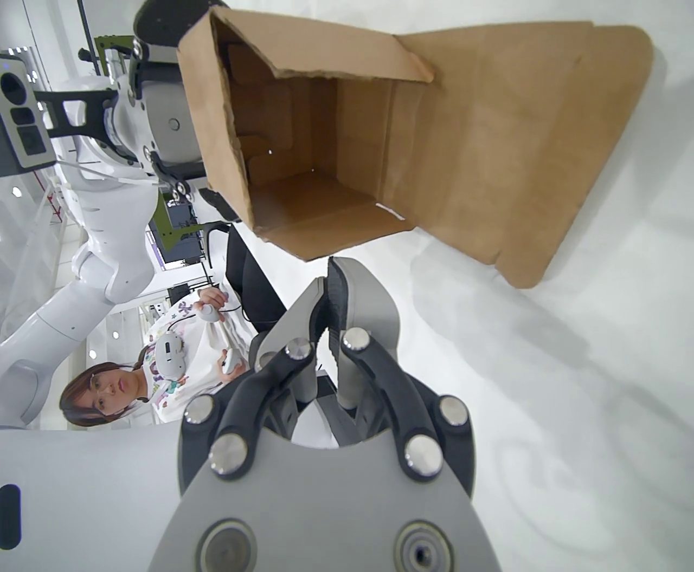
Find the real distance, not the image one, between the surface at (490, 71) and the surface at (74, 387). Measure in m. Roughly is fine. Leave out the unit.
1.15
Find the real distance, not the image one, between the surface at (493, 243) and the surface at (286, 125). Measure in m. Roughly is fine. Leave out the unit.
0.14
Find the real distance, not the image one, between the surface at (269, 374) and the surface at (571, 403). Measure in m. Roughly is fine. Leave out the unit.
0.12
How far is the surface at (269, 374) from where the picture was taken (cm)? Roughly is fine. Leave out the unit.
8
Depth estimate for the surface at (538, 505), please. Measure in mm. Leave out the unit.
122
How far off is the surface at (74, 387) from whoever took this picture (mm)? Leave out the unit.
723
